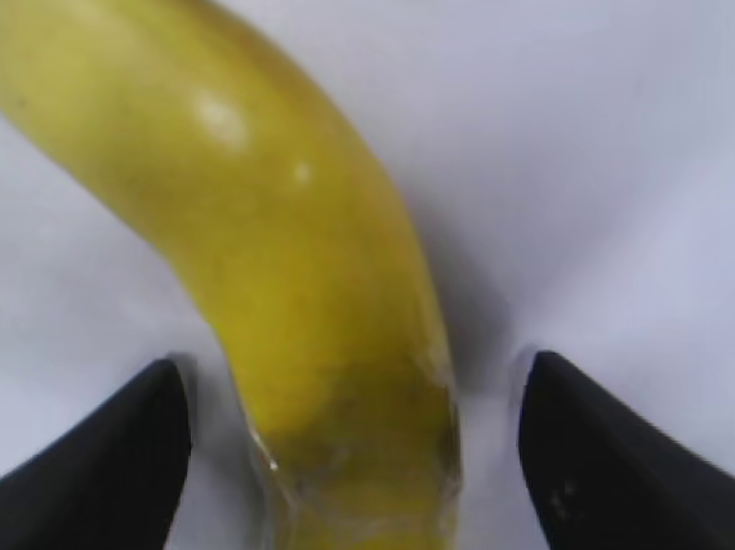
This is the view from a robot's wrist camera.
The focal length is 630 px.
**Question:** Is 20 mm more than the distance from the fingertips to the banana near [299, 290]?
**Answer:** No.

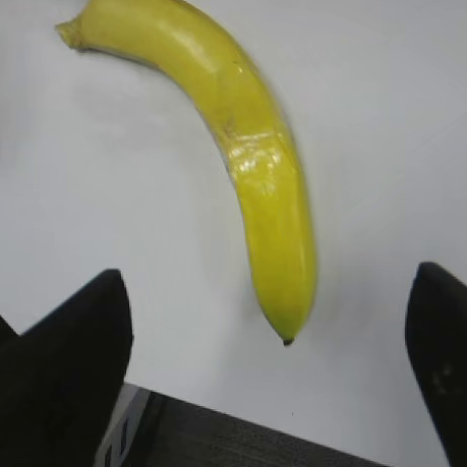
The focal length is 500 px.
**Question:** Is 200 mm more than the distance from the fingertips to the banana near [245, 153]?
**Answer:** Yes.

